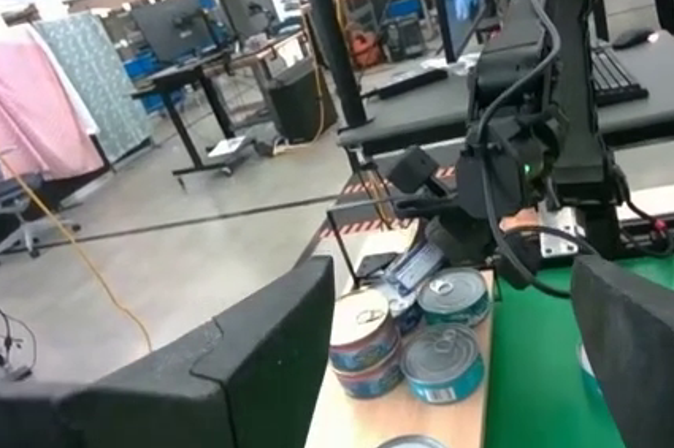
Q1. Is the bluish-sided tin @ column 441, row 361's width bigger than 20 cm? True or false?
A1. False

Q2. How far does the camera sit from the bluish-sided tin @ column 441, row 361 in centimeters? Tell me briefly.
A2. Maybe 52.7 cm.

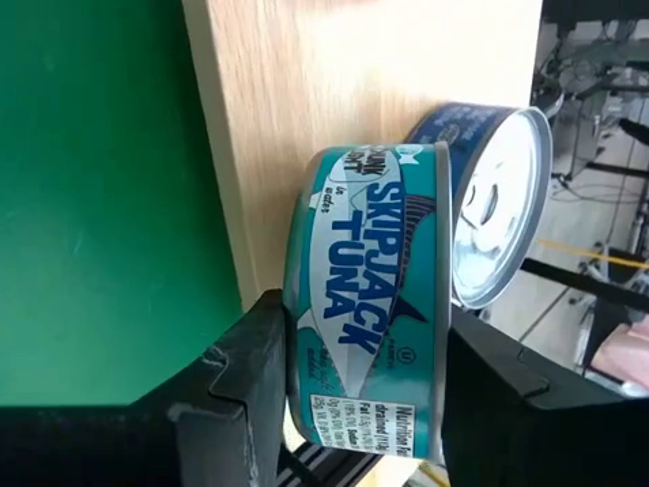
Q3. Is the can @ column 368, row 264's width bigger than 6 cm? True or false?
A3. False

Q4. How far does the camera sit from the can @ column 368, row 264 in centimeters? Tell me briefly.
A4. Maybe 8.9 cm.

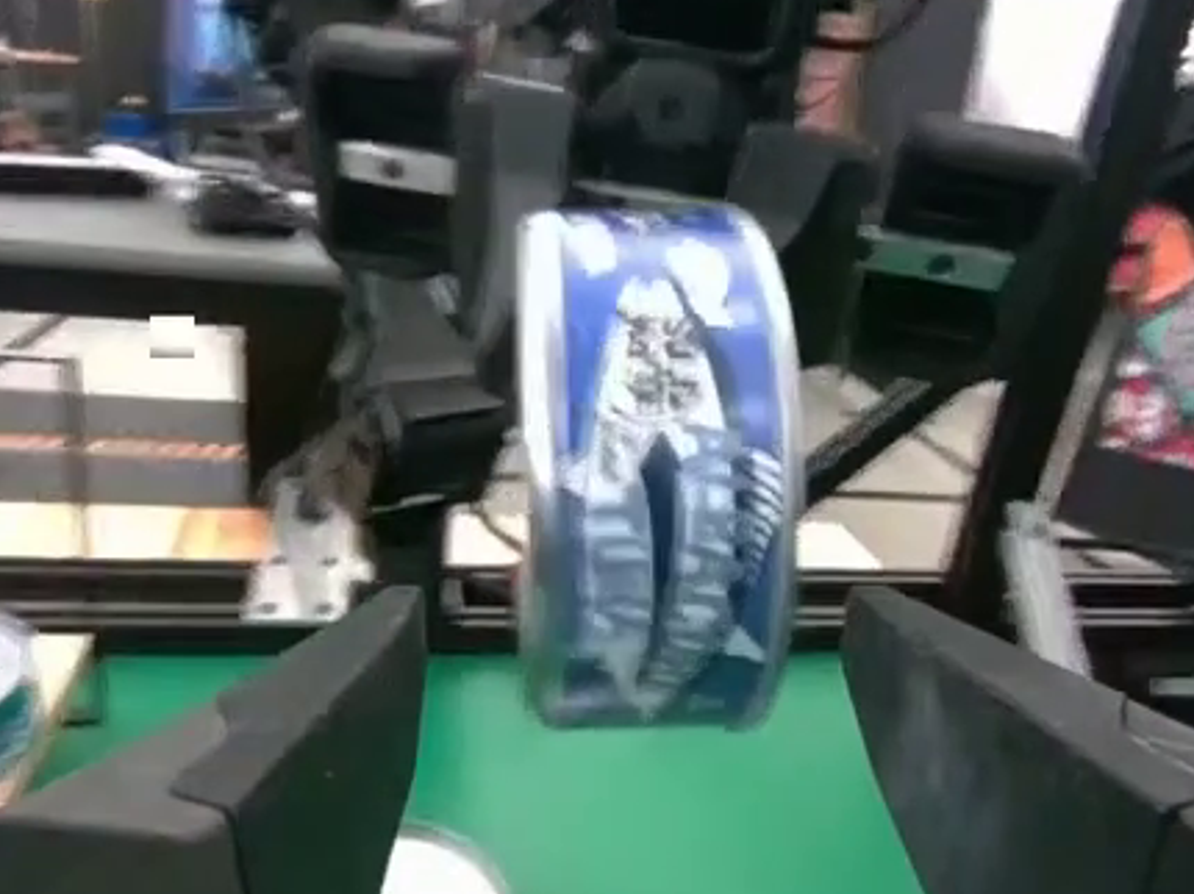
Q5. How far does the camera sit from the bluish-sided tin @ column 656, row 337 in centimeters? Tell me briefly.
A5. Maybe 11.5 cm.

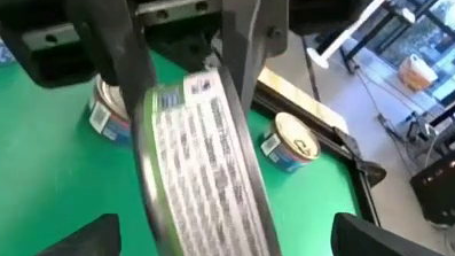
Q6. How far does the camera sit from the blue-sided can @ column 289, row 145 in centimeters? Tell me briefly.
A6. Maybe 52.5 cm.

